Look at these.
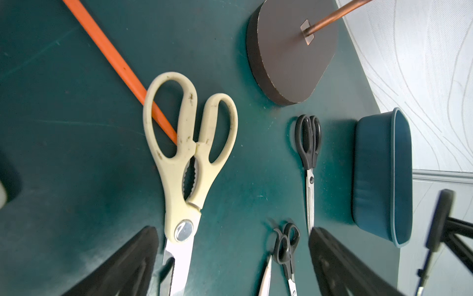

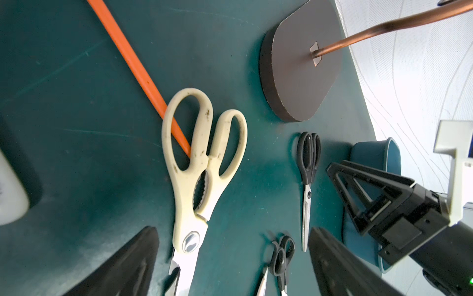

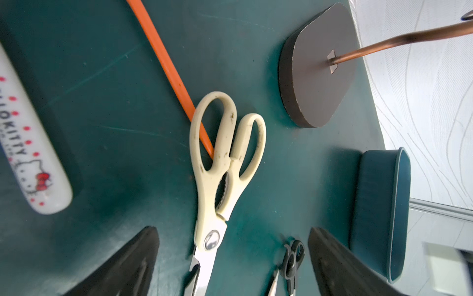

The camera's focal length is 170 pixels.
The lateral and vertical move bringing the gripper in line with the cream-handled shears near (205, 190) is 0.022 meters left and 0.002 meters up.
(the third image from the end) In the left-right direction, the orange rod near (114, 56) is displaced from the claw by 0.078 meters left.
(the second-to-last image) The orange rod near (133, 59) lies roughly 0.122 meters from the fingertips.
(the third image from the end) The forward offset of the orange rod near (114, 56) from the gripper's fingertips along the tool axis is 0.058 meters.
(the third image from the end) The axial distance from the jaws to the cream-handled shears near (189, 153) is 0.048 meters.
